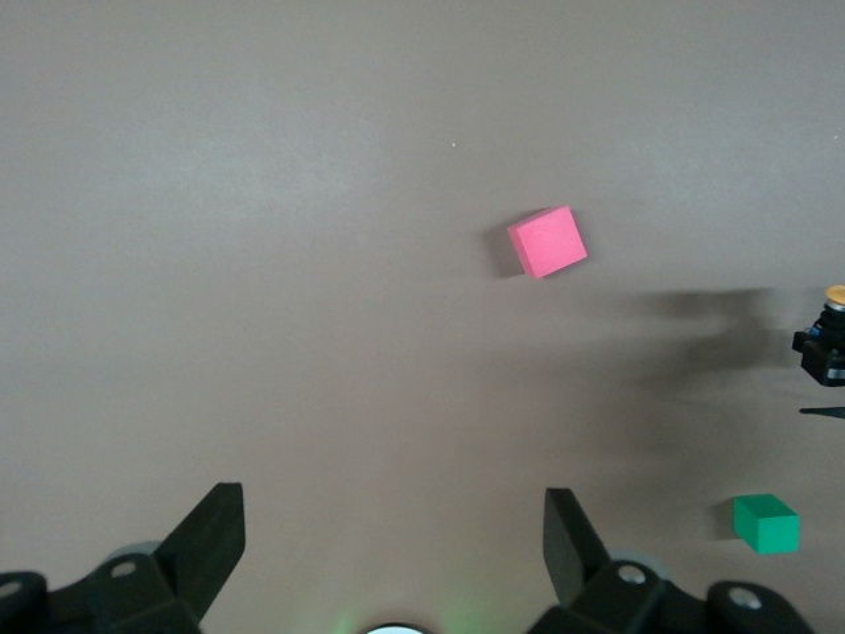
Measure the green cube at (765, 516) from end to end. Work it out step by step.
Real size ≈ 7.3 cm
Endpoints: (765, 494), (765, 554)
Size in the image = 554 − 494 = 60 px
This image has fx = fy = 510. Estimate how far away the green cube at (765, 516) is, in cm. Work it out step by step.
Depth = focal length × real size / size in the image = 510 × 7.3 / 60 = 62.0 cm
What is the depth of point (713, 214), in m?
0.59
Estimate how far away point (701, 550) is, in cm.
68.0
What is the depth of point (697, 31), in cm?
55.7
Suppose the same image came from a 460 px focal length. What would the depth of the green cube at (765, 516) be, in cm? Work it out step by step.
Depth = focal length × real size / size in the image = 460 × 7.3 / 60 = 56.0 cm
